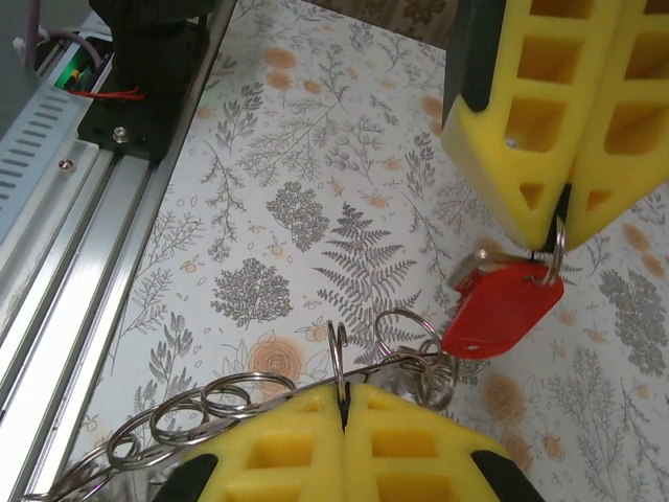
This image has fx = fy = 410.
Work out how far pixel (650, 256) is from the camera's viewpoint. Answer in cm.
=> The camera is 50cm from pixel (650, 256).
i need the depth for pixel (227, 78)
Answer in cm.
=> Pixel (227, 78) sits about 44cm away.
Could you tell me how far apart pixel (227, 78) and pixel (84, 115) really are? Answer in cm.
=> The distance is about 15cm.
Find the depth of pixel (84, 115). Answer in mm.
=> I'd say 361mm.
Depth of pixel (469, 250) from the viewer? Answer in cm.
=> Somewhere near 42cm.
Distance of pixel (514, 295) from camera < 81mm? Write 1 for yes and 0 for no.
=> 0
